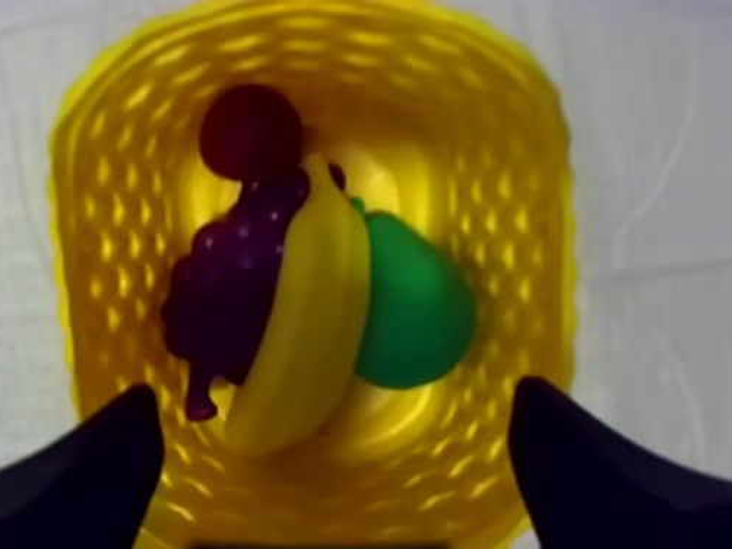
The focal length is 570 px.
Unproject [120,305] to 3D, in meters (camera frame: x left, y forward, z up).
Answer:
(0.099, 0.213, -0.013)

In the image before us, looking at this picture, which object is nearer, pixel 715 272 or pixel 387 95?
pixel 387 95

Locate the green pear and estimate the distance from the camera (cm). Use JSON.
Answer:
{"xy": [421, 314], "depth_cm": 24.0}

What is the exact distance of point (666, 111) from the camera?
30.0 centimetres

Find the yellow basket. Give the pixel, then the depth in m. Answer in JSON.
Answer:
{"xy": [85, 219], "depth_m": 0.186}

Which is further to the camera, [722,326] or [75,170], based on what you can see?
[722,326]

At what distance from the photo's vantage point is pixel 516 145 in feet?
0.716

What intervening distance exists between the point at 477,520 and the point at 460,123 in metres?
0.172

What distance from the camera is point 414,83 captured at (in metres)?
0.229

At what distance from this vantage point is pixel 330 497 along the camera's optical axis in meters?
0.251

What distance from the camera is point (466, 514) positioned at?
0.735ft

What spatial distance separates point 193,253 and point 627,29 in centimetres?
27.5

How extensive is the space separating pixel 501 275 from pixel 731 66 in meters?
0.238

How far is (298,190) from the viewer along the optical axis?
0.239m

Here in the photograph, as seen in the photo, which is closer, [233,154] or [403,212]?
[233,154]

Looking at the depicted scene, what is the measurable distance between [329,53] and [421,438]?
18.7 centimetres

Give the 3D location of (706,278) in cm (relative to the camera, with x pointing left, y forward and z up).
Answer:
(-21.6, 31.4, -0.2)

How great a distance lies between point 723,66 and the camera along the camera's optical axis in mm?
302

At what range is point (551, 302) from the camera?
20.7cm

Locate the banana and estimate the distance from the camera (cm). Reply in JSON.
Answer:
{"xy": [304, 314], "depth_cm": 20.9}

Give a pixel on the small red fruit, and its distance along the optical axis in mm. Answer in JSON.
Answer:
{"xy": [250, 130], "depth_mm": 231}
